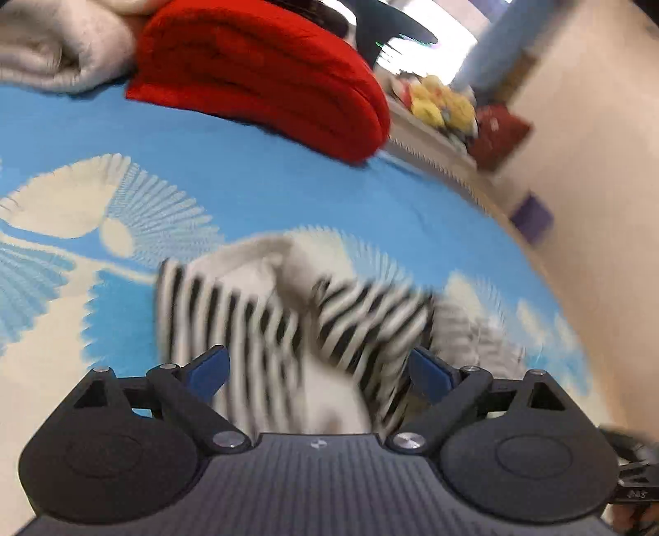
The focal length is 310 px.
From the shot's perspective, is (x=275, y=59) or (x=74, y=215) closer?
(x=74, y=215)

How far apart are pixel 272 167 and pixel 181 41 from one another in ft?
1.005

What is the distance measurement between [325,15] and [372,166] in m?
0.385

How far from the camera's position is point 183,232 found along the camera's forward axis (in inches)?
9.90

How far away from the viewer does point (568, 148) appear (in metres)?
1.092

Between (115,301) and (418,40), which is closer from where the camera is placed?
(115,301)

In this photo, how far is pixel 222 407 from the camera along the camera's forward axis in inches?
6.16

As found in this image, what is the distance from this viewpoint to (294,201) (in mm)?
390

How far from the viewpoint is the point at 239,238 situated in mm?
287

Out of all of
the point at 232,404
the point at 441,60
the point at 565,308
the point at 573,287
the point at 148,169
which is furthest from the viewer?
the point at 441,60

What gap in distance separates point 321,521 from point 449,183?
1252 mm

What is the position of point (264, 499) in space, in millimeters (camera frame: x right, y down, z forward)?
(-10, 39, 43)

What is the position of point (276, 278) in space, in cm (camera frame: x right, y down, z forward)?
(-3.6, 0.2, 24.3)

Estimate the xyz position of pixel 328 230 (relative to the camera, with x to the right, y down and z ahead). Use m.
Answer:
(0.007, -0.058, 0.382)

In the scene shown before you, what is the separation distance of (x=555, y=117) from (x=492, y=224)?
87.0 centimetres

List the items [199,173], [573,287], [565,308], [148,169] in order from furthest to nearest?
[573,287] → [565,308] → [199,173] → [148,169]

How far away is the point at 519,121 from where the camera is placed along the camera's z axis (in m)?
1.159

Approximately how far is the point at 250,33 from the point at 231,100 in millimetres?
138

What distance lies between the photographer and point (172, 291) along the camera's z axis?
194 millimetres

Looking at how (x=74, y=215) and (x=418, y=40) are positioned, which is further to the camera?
(x=418, y=40)

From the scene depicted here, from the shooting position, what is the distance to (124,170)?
26.0 centimetres

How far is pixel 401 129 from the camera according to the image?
112.1 cm
